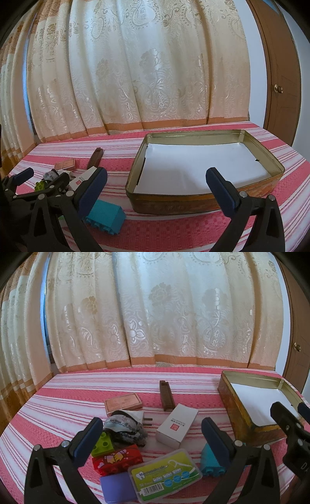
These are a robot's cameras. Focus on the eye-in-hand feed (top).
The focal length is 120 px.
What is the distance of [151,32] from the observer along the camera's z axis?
0.993ft

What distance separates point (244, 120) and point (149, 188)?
0.567m

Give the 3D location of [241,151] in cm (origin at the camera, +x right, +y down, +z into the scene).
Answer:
(22.7, 5.0, 25.7)

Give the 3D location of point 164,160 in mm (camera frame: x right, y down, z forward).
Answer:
(19, 63, 275)

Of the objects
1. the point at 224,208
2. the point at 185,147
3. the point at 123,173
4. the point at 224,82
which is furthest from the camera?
the point at 224,82

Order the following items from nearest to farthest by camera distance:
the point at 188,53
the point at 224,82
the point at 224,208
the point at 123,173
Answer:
the point at 224,208 < the point at 123,173 < the point at 188,53 < the point at 224,82

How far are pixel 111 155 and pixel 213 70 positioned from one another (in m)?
0.456

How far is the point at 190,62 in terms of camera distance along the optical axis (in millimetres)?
368

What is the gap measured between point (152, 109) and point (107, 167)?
0.875 ft

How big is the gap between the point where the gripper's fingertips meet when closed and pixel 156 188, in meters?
0.095

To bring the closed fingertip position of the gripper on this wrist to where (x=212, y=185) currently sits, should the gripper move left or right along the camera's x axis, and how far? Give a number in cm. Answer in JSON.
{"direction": "right", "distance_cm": 4.8}

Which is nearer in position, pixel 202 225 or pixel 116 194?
pixel 202 225

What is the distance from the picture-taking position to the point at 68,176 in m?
0.132

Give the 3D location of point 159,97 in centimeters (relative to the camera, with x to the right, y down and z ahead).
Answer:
(1.2, -13.1, 41.8)

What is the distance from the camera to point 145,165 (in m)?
0.264

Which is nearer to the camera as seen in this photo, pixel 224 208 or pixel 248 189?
pixel 224 208

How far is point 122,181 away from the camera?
0.227 meters

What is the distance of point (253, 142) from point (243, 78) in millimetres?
326

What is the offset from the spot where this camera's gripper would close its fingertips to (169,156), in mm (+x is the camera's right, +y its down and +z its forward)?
(31, 20, 158)

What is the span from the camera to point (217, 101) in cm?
42.5

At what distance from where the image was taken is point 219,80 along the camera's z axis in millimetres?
381

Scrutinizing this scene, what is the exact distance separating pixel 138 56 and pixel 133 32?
10.6 cm

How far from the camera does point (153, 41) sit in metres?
0.322

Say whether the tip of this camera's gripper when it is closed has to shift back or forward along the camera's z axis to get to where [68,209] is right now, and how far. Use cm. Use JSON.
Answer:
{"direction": "back", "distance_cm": 8.5}

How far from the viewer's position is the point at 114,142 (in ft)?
1.317

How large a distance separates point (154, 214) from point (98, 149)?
263mm

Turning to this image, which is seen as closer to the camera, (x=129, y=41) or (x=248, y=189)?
(x=248, y=189)
